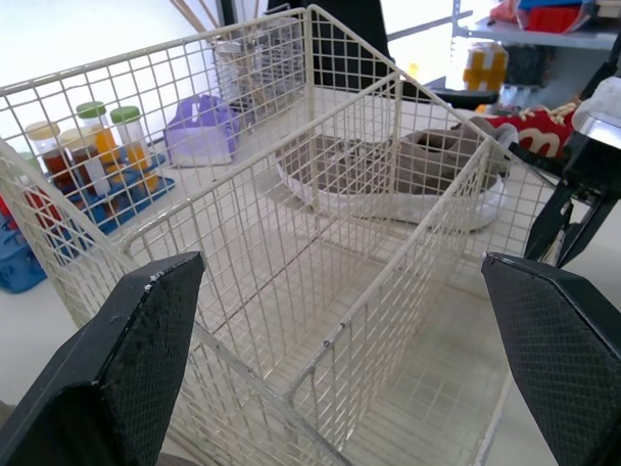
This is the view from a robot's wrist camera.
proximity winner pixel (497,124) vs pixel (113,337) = pixel (113,337)
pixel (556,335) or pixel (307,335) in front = pixel (556,335)
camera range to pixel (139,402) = 64 millimetres
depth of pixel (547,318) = 73 millimetres
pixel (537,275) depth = 79 millimetres
